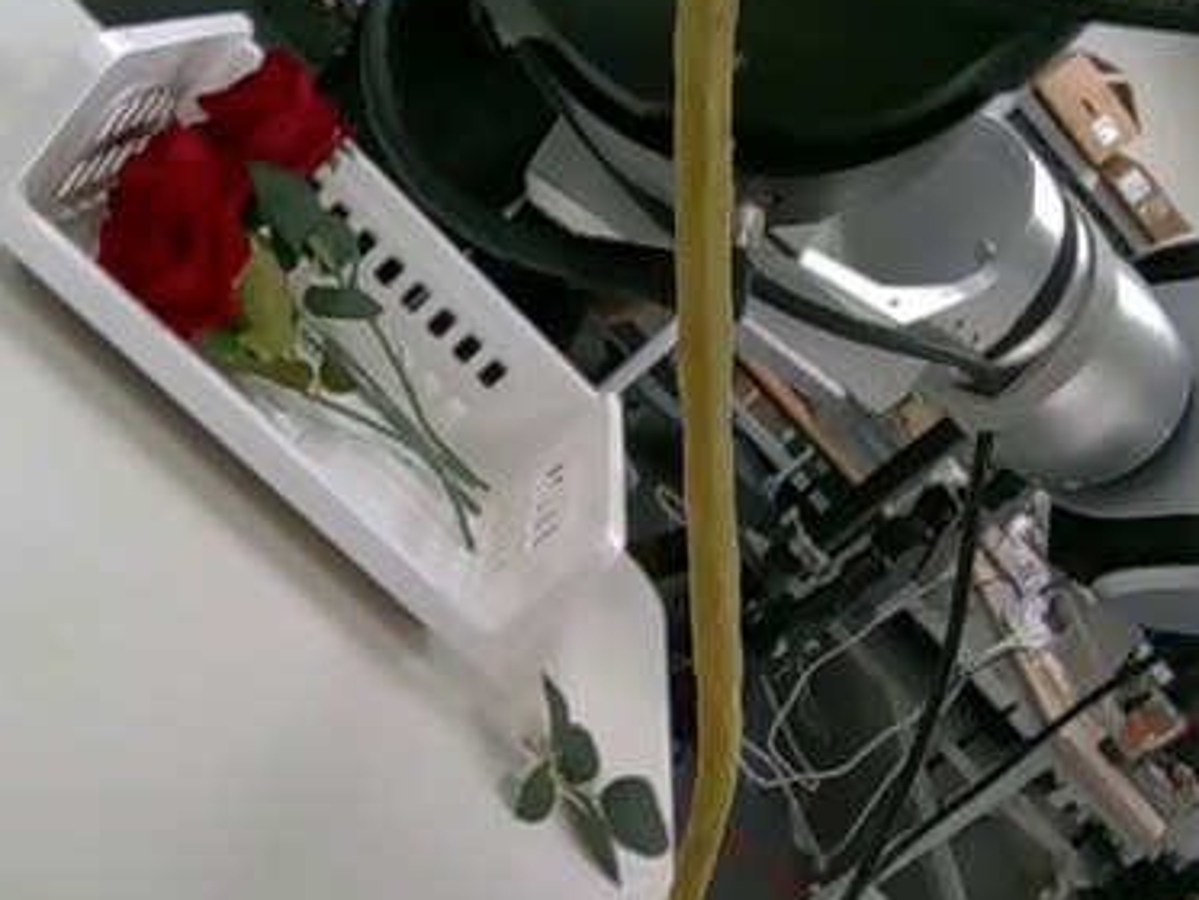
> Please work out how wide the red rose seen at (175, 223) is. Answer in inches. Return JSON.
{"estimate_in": 2.9}
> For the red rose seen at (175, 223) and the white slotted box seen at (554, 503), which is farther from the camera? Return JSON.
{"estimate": "white slotted box"}
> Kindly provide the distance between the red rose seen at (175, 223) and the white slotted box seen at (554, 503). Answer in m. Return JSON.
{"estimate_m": 0.280}
